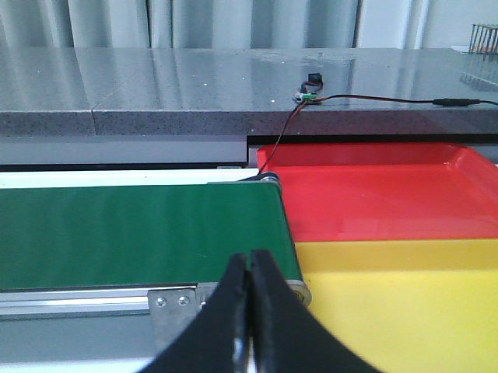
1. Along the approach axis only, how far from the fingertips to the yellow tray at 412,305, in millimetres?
184 mm.
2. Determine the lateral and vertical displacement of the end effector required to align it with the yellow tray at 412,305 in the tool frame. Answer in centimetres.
14.3 cm to the right; 15.5 cm down.
